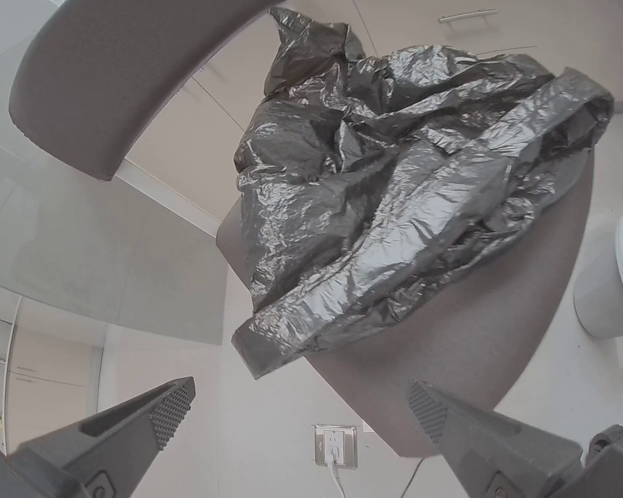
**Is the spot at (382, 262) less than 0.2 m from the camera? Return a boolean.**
true

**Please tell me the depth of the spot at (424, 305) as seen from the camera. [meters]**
0.145 m

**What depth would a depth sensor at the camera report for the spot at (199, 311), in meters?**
0.739 m

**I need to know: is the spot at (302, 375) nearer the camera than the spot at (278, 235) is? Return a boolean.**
false

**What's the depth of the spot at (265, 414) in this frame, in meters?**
0.590 m

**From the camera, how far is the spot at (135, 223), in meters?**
0.598 m

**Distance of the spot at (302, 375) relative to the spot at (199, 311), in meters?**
0.431 m

